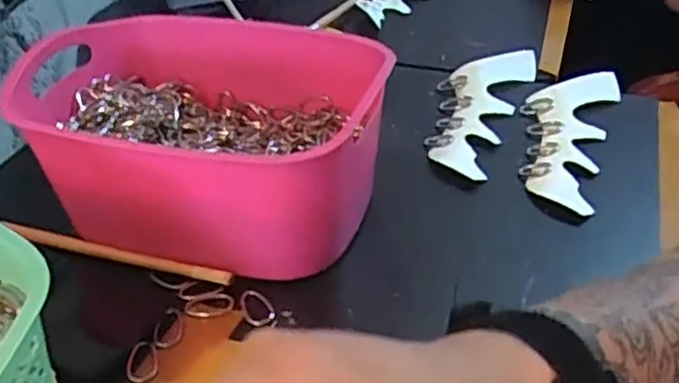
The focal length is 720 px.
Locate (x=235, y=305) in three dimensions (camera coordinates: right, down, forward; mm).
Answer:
(-74, 81, 515)

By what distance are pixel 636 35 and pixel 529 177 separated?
17.08 inches

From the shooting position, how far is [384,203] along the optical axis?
0.600m

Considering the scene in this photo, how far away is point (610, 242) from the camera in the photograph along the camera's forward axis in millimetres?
572

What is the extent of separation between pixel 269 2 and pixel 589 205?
2.038ft

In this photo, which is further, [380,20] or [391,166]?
[380,20]

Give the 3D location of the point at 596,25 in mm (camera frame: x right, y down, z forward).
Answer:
(342, -220, 936)

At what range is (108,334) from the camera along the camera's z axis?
0.624m

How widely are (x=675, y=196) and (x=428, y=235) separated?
8.71 inches

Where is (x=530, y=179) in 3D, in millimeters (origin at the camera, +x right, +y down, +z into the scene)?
(165, -10, 614)

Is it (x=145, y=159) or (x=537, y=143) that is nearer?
(x=145, y=159)

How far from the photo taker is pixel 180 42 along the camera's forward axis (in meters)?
0.646

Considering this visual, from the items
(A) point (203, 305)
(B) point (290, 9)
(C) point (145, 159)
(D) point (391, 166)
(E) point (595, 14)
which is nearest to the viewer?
(C) point (145, 159)

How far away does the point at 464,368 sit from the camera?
0.761 feet

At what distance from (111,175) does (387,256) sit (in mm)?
216

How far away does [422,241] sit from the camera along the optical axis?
0.577m

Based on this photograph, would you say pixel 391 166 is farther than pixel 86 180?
Yes

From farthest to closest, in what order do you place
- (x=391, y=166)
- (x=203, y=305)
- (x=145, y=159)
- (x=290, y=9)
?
1. (x=290, y=9)
2. (x=391, y=166)
3. (x=203, y=305)
4. (x=145, y=159)

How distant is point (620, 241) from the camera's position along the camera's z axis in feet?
1.883

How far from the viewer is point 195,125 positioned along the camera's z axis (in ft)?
2.035

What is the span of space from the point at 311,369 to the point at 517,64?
651 millimetres

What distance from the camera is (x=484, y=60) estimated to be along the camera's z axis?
78.4 centimetres

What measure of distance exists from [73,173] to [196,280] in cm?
11.6
